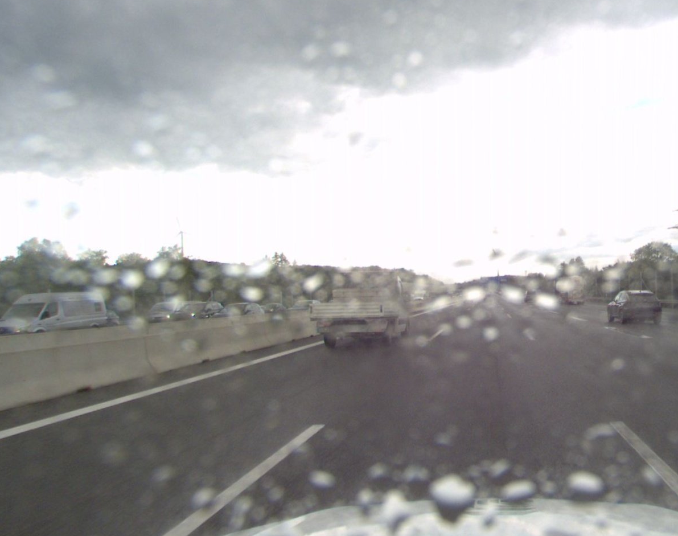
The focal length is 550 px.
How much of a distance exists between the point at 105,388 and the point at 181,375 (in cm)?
186

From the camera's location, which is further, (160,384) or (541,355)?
(541,355)

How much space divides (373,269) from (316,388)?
24.8 ft

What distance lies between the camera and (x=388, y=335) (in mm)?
16646

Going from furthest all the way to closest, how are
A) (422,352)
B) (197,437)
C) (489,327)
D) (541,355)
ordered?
(489,327) > (422,352) > (541,355) > (197,437)

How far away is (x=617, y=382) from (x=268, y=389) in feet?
19.4

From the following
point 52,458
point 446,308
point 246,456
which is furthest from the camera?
point 446,308

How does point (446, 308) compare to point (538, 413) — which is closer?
point (538, 413)

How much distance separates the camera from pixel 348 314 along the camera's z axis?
553 inches

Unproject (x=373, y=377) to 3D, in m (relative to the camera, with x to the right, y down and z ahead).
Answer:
(0.73, 2.05, 10.52)

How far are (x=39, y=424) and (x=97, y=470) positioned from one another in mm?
2956

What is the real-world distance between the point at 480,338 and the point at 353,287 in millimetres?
5216

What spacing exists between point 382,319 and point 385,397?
6.76 metres

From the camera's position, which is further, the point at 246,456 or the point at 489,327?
the point at 489,327

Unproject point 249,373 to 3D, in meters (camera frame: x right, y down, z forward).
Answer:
(-1.68, 2.20, 12.28)

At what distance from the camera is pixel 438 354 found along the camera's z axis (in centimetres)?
1405

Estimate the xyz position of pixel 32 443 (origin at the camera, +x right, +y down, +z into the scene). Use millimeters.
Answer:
(-3264, 1961, 7215)

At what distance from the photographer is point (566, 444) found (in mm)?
5089

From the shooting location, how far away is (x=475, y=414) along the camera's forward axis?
22.2ft

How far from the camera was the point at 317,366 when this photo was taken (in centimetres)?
1282

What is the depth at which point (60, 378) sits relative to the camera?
1033 cm

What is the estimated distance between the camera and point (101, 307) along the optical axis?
34928mm

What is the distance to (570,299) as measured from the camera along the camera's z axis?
66.2 metres
